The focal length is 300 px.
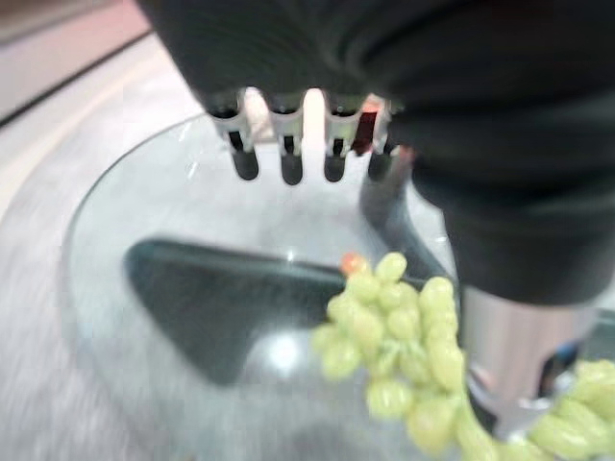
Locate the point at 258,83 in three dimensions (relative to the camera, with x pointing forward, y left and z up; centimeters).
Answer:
(8.1, 1.5, 4.4)

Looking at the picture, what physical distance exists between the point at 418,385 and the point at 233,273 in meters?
0.206

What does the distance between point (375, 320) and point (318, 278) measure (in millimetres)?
115

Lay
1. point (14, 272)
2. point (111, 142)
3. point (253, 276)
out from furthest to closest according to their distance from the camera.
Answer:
point (111, 142) → point (14, 272) → point (253, 276)

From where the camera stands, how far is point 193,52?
7.0cm

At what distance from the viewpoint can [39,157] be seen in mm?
954

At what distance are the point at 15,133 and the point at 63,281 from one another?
1159mm

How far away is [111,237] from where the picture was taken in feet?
1.066

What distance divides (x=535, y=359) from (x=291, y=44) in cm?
7.7

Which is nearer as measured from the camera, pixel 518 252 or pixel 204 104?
pixel 518 252

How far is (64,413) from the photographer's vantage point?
527 millimetres

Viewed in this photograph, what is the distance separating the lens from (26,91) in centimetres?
111.7

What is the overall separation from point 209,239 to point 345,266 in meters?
0.174

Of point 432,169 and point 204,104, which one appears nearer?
point 432,169

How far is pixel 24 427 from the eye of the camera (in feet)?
1.659

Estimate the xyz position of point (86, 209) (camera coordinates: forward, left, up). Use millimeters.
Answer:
(339, 253, 43)

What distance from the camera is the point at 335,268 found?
30.6 cm

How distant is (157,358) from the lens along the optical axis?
1.013ft

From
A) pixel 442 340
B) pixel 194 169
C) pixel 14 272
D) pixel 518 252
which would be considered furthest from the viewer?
pixel 14 272

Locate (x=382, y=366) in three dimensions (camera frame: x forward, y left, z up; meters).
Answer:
(0.181, -0.041, -0.071)

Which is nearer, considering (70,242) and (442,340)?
(442,340)

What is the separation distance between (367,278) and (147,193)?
294mm

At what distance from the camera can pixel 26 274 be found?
27.04 inches
